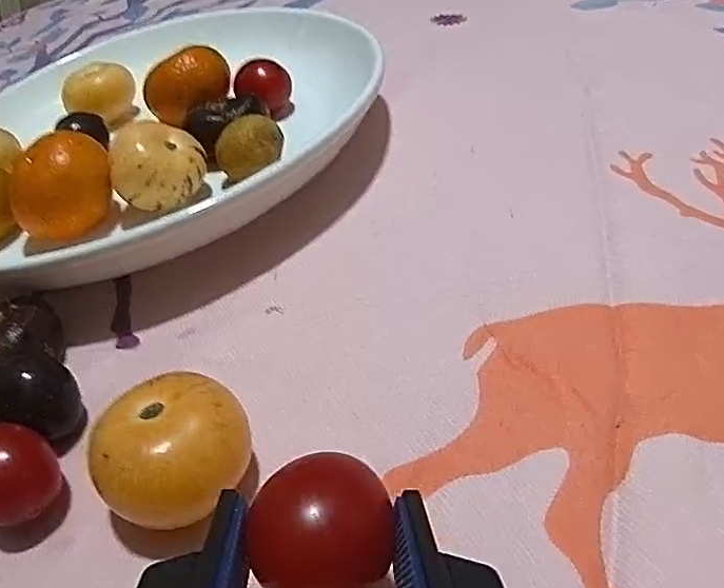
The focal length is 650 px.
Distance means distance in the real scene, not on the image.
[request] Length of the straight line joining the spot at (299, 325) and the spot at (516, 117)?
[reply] 16.5 cm
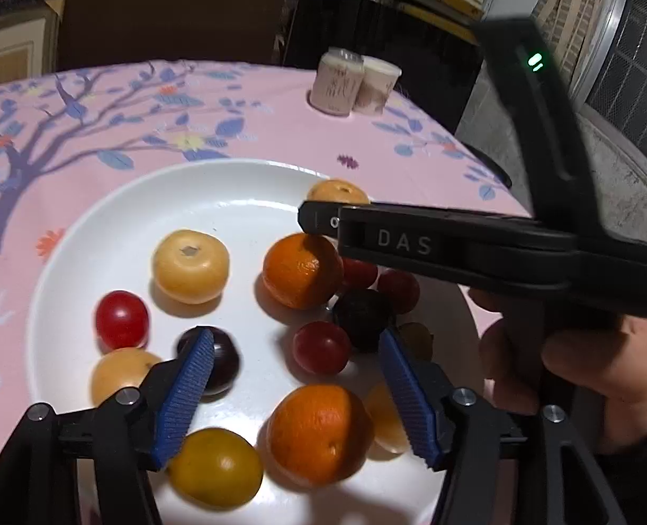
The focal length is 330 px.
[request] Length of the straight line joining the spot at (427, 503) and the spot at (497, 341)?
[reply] 9.0 cm
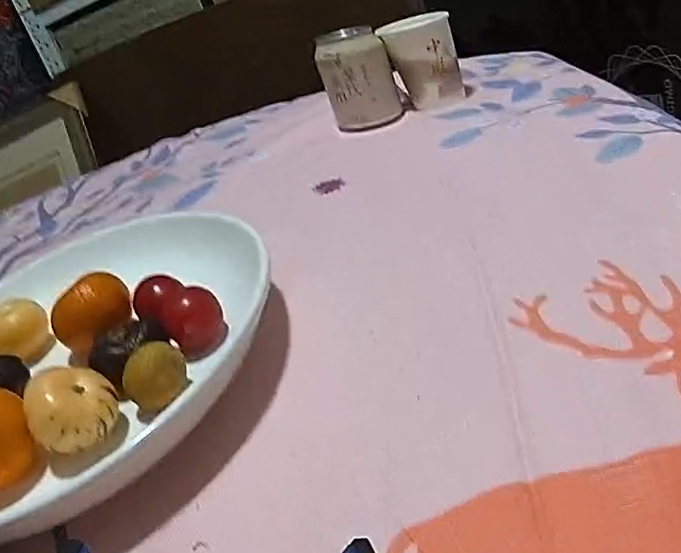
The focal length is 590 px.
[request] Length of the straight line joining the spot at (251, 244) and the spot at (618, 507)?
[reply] 20.8 cm
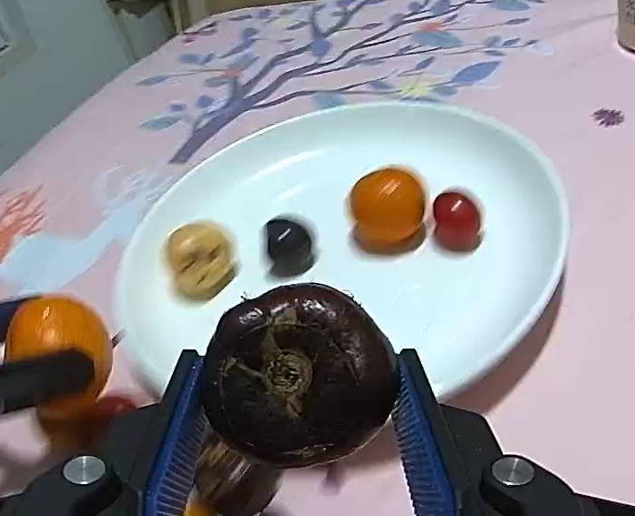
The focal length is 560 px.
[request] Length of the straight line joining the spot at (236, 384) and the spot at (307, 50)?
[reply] 56.3 cm
